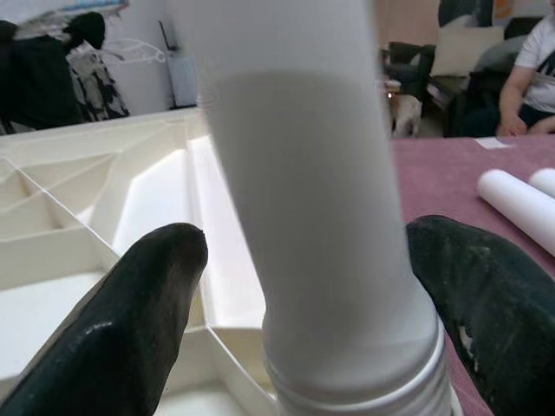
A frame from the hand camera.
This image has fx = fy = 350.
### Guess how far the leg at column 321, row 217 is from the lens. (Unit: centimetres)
6.4

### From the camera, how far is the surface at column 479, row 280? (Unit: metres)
0.066

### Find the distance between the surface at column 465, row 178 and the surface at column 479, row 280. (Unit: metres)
0.324

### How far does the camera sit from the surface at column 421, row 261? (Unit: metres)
0.081

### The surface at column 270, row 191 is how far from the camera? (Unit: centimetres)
6.4

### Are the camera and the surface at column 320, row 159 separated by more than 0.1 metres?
nope

